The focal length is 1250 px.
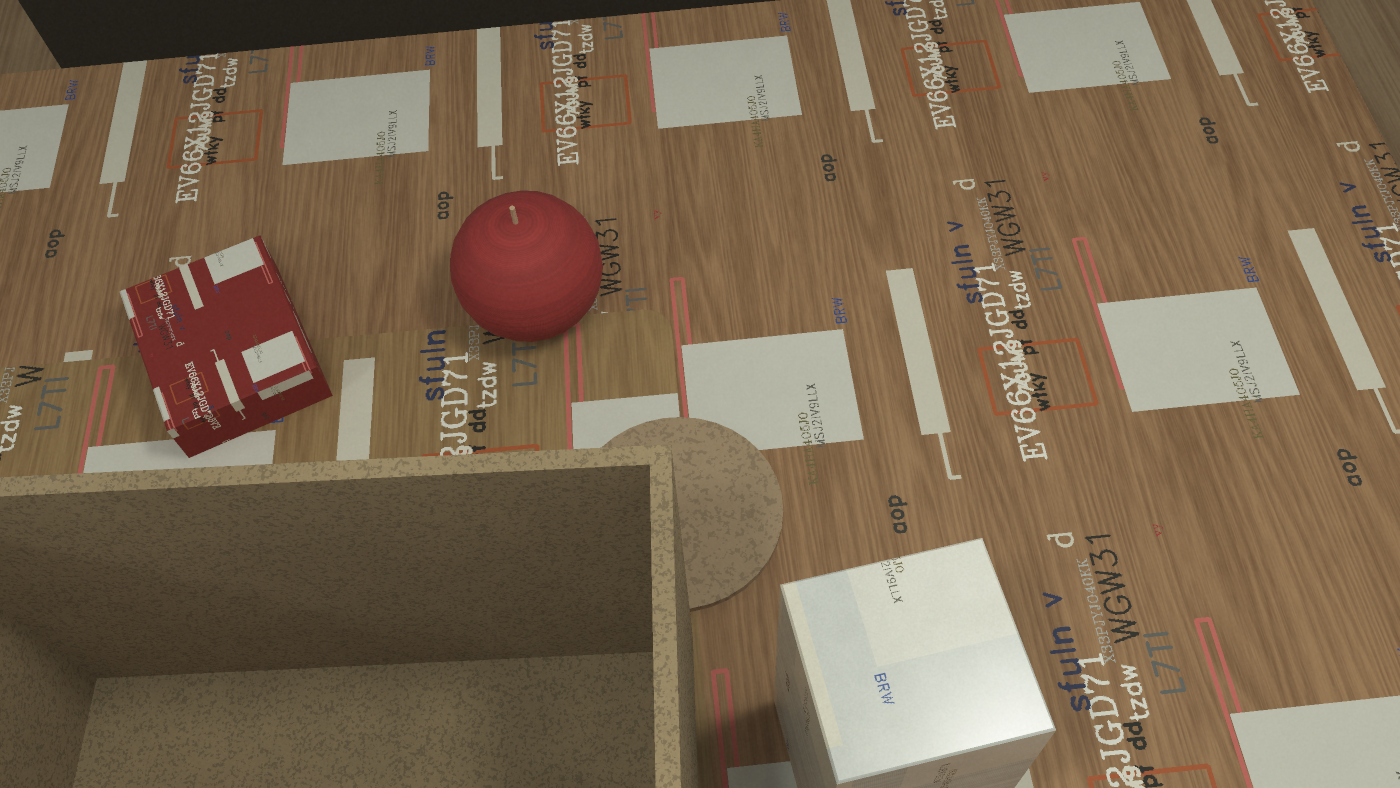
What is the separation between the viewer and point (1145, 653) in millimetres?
523

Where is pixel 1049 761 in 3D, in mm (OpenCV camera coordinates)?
(140, 147, 501)

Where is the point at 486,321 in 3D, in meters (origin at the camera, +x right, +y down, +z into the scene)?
(-0.099, -0.034, 0.580)

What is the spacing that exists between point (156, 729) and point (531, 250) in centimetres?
25.7

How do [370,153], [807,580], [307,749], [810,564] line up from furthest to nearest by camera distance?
[370,153]
[810,564]
[307,749]
[807,580]

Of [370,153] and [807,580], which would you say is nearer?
[807,580]

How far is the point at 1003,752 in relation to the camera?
39.3 centimetres

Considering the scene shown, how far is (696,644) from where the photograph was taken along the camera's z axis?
1.743ft

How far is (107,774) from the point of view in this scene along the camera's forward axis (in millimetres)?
508

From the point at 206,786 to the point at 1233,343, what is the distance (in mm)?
501

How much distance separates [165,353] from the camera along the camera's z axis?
1.921 ft

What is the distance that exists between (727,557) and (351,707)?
17.0 centimetres

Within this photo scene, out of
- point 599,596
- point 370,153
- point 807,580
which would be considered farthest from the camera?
point 370,153

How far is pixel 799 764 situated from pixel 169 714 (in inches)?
10.36

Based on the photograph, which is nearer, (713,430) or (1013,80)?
(713,430)

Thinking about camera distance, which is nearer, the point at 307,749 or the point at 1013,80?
the point at 307,749

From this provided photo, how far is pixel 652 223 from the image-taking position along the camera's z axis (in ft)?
2.138

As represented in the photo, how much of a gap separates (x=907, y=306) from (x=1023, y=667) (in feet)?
0.852

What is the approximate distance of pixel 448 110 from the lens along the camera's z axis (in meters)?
0.699

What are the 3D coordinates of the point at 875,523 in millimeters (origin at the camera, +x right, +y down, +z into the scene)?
(78, 58, 558)

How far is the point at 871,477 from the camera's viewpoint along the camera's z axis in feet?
1.871

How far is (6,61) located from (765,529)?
1787 mm

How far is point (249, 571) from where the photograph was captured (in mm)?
441
